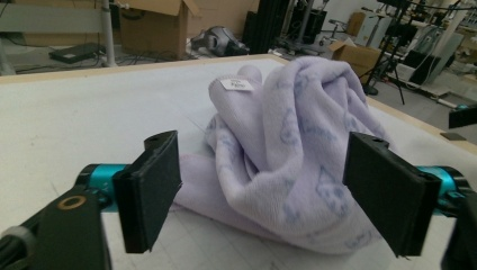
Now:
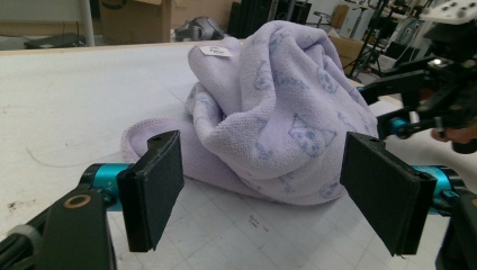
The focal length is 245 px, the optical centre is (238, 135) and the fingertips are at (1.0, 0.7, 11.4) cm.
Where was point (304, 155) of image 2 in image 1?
[332, 216]
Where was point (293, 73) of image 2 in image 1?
[319, 122]
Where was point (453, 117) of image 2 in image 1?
out of view
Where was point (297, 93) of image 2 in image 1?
[324, 145]
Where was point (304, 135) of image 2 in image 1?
[332, 193]
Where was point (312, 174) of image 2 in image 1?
[338, 231]
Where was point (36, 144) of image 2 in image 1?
[61, 179]
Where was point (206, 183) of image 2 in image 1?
[226, 225]
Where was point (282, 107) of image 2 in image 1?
[308, 158]
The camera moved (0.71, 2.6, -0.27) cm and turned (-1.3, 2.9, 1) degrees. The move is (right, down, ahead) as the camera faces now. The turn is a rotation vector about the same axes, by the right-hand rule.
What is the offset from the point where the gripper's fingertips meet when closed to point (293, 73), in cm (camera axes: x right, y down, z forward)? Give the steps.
Match in image 1: (319, 122)
Lens distortion: small
Without the rotation = (319, 122) rotated by (1.3, -2.9, -1) degrees = (305, 115)
Parallax in y = 115 - 73 = 42 px
Pixels from centre = 115 - 135 = -20 px
Depth = (focal length * move down - pixels from centre * move ahead) / parallax = (245 * 2.6 - (-20) * (-0.27)) / 42 = (637 - 5.4) / 42 = 631.6 / 42 = 15.0 cm
Right of the camera = (x - centre x) * depth / focal length = (293 - 238) * 15.0 / 245 = 3.4 cm
Down from the camera = (y - centre y) * depth / focal length = (73 - 135) * 15.0 / 245 = -3.8 cm
Offset = (right, down, depth) - fingertips = (3.4, -3.8, 15.0) - (1.0, 0.7, 11.4) = (2.4, -4.5, 3.6) cm
Would the fingertips close on that exact spot? no
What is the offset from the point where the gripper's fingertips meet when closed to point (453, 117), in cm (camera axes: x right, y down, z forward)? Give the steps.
Match in image 1: out of view, so can't triangulate
Estimated depth ~ 21.2 cm
Right of the camera ~ 18.8 cm
Down from the camera ~ -1.5 cm
Offset = (right, down, depth) - fingertips = (18.8, -1.5, 21.2) - (1.0, 0.7, 11.4) = (17.8, -2.2, 9.8) cm
Would the fingertips close on that exact spot? no
